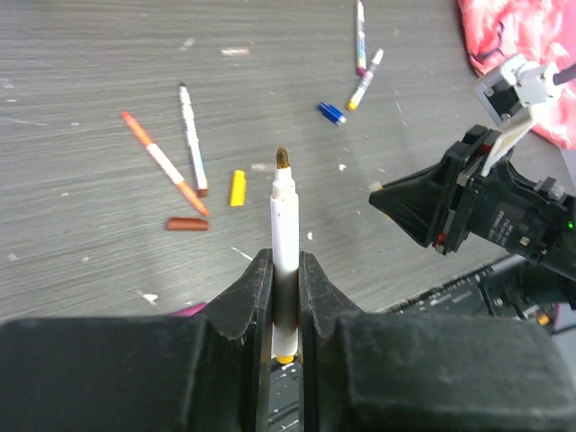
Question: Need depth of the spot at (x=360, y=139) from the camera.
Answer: about 48.8 cm

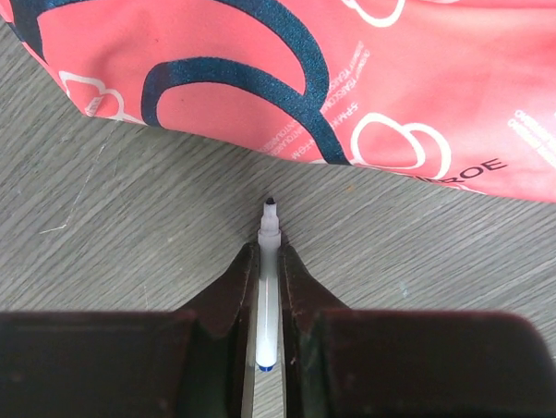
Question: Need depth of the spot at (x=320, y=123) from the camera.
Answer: about 9.7 cm

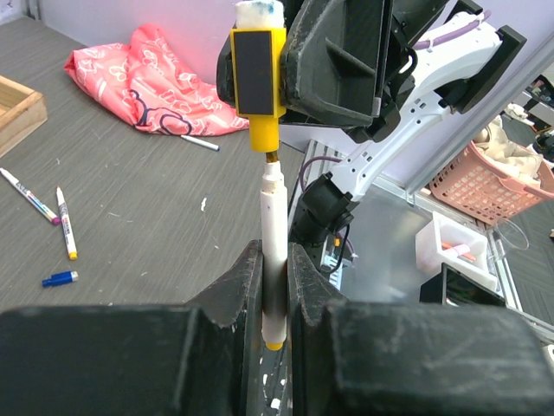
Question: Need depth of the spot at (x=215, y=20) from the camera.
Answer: about 73.1 cm

